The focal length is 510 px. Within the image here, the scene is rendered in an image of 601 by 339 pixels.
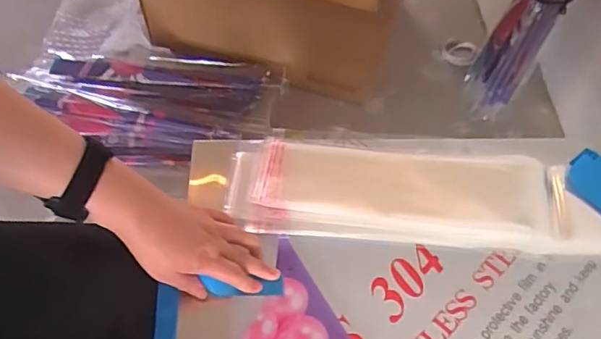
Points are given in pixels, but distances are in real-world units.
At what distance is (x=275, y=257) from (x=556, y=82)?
1030mm

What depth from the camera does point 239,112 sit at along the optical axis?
1.18m

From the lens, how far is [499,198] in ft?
1.91

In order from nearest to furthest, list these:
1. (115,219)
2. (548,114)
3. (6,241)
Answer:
(115,219), (6,241), (548,114)

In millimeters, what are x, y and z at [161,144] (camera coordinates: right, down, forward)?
(-310, -56, 1140)

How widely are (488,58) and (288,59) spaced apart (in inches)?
17.66

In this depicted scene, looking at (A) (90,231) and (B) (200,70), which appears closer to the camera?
(A) (90,231)

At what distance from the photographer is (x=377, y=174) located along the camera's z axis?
0.59 metres

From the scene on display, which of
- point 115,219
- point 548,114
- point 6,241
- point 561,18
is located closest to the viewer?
point 115,219

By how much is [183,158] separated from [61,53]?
421 millimetres

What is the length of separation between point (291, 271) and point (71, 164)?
0.814ft

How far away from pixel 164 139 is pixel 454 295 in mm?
776

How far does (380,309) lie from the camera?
1.761ft

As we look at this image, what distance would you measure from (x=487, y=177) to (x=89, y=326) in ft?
1.53

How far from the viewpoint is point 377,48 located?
42.45 inches

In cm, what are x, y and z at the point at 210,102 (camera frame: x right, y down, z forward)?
(-21.1, -15.6, 119.8)

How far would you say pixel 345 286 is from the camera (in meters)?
0.55

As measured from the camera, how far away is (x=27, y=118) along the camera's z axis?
0.41 meters

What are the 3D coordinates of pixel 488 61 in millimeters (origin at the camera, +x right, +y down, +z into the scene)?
(419, -241, 1167)

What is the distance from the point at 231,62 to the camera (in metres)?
1.24

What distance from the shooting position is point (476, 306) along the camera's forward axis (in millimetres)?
541

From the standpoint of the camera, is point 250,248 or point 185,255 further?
point 250,248
